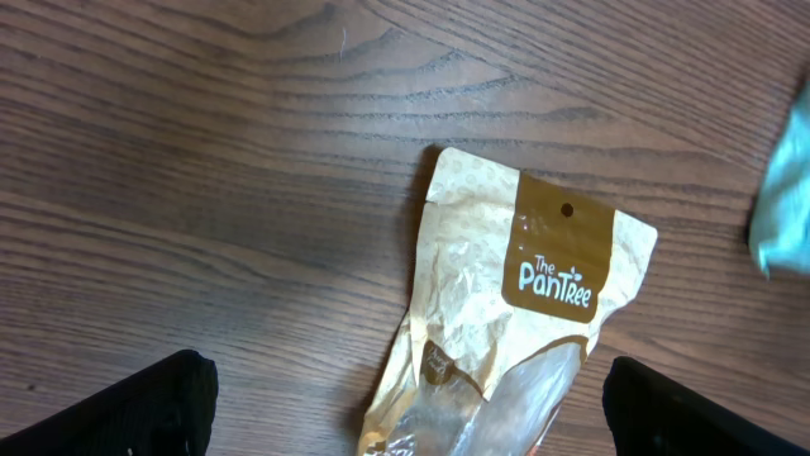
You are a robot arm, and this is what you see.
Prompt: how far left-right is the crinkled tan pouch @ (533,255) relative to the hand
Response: right 6.3 centimeters

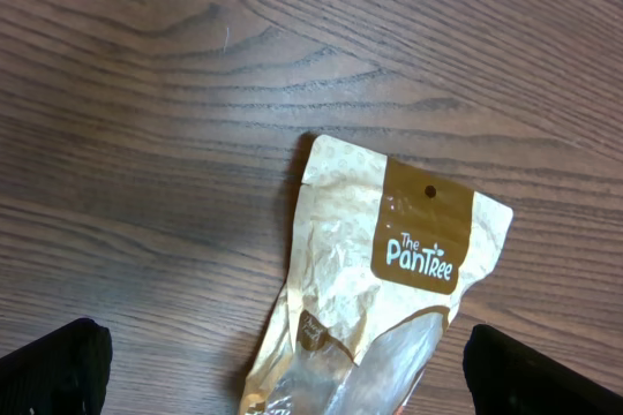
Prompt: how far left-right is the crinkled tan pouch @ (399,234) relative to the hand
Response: right 6.3 centimeters

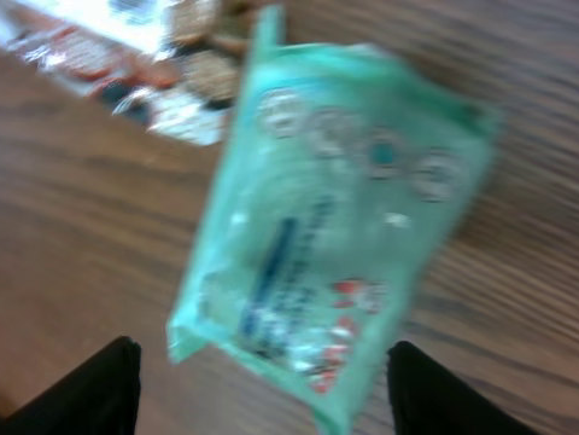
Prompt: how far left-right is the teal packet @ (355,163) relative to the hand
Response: right 2.2 centimeters

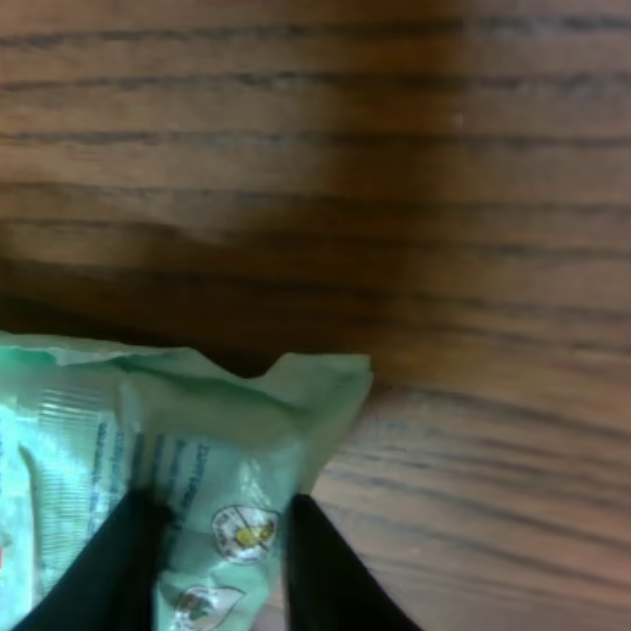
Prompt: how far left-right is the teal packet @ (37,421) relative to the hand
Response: left 2.9 centimeters

